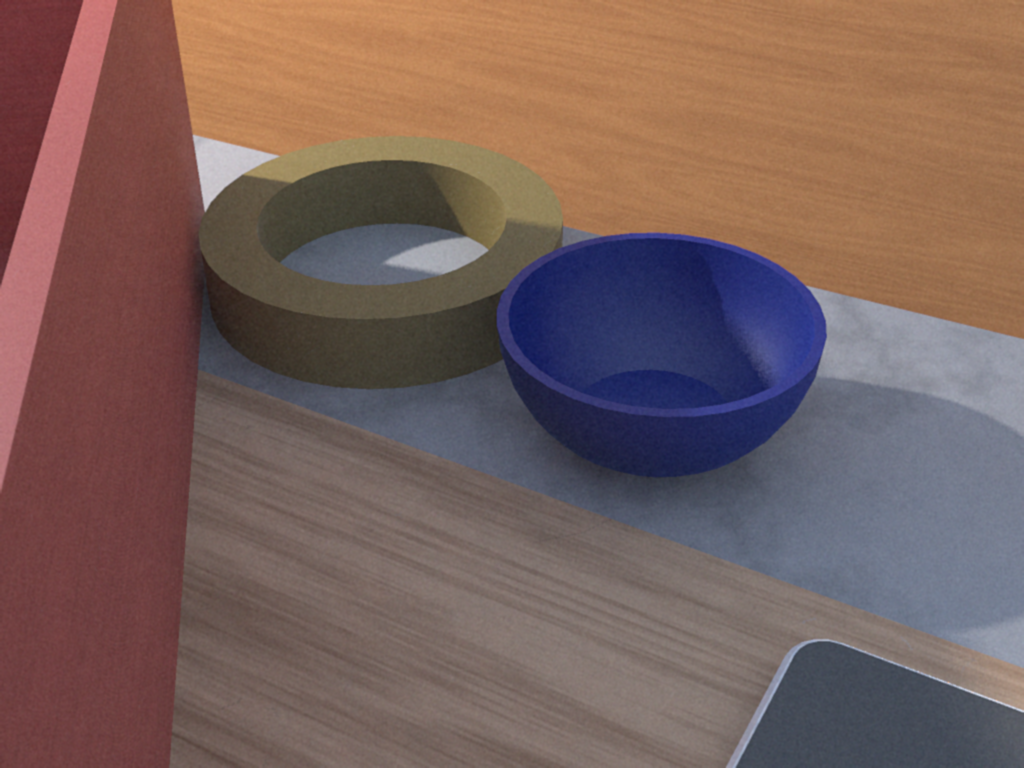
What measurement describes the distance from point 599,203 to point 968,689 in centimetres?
43.6

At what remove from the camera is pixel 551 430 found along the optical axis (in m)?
0.347

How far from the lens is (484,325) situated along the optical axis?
0.393 metres

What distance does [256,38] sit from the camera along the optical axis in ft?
2.460

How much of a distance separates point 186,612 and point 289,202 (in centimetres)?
16.4

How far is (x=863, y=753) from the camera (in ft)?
0.918

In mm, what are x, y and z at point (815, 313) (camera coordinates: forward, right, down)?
(356, 78, -18)

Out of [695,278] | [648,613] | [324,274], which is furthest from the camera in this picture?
[324,274]

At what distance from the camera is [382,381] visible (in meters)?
0.392

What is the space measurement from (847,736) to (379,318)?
168 mm

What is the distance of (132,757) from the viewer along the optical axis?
249 mm

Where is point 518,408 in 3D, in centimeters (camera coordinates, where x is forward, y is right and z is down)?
(38.6, 0.2, 0.7)

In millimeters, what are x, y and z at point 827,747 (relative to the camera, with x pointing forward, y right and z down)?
(281, 64, 74)

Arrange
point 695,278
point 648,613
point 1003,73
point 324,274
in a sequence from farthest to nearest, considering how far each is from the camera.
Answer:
point 1003,73 > point 324,274 > point 695,278 > point 648,613

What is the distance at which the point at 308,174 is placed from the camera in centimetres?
44.6

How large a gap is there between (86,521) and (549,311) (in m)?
0.181

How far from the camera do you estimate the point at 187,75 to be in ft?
2.584

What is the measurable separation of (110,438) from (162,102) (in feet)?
0.487

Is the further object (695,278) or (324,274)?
(324,274)

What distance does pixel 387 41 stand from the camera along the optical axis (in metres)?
0.711

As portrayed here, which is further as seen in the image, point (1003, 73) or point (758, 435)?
point (1003, 73)

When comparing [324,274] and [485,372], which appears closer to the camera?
[485,372]

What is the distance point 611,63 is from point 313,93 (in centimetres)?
18.1
